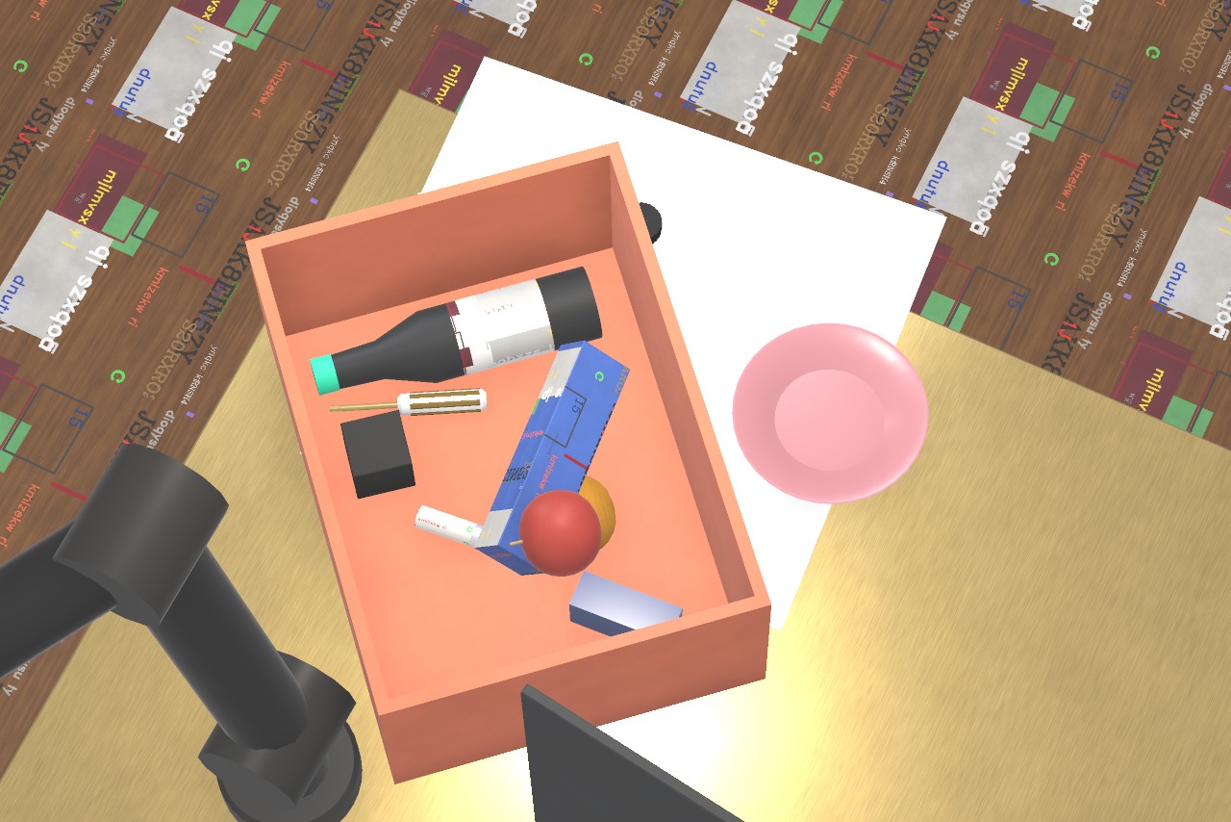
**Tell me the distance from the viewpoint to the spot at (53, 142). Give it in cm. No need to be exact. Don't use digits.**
four hundred seven centimetres

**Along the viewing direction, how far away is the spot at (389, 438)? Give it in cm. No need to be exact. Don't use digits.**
two hundred eighty-eight centimetres

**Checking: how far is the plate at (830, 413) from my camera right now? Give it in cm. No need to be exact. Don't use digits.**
two hundred ninety-three centimetres

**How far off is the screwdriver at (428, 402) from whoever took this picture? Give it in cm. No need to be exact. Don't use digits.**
two hundred ninety-two centimetres

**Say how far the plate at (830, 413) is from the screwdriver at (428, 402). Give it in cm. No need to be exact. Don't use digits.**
thirty-two centimetres

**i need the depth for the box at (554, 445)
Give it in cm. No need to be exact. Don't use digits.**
two hundred eighty-one centimetres

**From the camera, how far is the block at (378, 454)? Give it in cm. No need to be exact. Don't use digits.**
two hundred eighty-seven centimetres

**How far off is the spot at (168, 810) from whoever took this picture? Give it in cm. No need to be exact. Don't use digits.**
two hundred eighty-one centimetres

